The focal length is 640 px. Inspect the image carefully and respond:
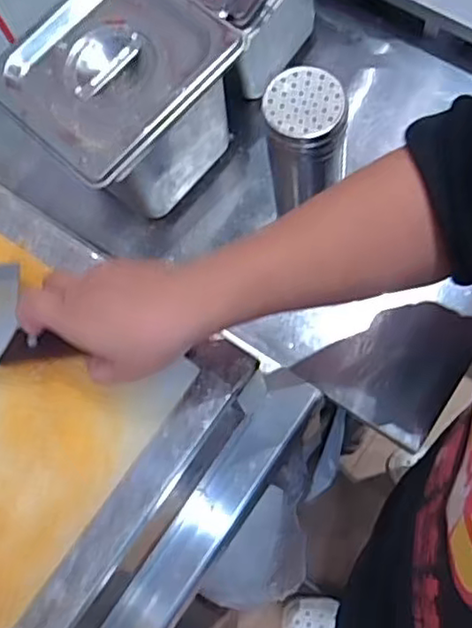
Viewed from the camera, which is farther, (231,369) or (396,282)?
(231,369)

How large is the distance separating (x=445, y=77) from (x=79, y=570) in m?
0.59

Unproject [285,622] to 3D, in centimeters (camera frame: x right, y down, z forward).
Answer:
(9.4, 56.7, 116.1)

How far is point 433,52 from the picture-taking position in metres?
0.69

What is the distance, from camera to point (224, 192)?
0.67m

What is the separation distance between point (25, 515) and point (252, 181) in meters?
0.39

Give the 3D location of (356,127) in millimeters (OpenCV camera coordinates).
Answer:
(129, -196, 669)

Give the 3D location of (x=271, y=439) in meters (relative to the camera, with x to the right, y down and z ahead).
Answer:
(0.034, 0.115, 0.582)

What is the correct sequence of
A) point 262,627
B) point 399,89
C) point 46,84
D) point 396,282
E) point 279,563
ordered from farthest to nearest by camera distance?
point 262,627 > point 279,563 > point 399,89 > point 46,84 > point 396,282

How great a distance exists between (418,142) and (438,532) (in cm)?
23.1

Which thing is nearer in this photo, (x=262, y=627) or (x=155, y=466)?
(x=155, y=466)

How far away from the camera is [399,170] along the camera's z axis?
1.250 feet

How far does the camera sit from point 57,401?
0.48 m

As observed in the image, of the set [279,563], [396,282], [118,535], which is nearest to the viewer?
[396,282]

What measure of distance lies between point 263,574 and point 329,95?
740 mm

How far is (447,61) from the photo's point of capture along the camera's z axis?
26.85 inches

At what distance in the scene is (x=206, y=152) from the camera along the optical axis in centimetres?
65.1

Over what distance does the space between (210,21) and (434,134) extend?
0.26 meters

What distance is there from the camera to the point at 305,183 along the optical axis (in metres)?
0.51

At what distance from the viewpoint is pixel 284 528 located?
39.40 inches

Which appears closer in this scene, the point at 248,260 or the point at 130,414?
the point at 248,260

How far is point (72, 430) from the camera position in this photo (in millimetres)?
470

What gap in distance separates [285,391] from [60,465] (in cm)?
21.1
